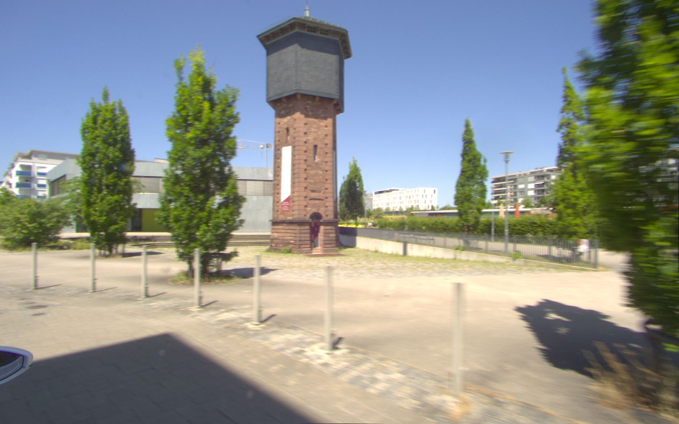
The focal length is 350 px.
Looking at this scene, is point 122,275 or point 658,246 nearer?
point 658,246

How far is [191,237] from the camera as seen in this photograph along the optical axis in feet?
27.6

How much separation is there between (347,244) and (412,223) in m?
17.8

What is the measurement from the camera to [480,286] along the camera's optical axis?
848 centimetres

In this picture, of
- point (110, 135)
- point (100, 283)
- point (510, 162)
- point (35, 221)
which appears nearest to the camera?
point (100, 283)

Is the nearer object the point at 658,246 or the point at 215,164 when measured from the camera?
the point at 658,246

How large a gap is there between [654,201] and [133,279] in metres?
9.85

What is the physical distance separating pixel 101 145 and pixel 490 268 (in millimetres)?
16054

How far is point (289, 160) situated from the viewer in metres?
28.3

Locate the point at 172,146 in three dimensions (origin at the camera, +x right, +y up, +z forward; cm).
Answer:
(-384, 160, 797)

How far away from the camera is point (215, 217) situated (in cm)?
828

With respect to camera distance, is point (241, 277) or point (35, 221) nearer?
point (241, 277)

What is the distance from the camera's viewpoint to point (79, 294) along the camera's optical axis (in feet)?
23.0

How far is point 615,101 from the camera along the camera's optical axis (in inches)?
107

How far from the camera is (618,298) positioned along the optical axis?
7557 mm

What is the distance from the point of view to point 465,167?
1909 cm

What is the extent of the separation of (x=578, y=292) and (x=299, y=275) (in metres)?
6.96

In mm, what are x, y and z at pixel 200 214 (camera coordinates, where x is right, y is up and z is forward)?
(-3293, 89, 8195)

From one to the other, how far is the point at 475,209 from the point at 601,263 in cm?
634

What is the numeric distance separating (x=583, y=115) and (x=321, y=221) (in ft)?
83.7

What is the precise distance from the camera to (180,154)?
7.87 metres

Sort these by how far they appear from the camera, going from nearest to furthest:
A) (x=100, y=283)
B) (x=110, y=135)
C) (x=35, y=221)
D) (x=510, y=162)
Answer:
(x=100, y=283)
(x=110, y=135)
(x=510, y=162)
(x=35, y=221)

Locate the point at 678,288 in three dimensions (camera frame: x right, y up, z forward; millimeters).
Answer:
(2366, -468, 2424)
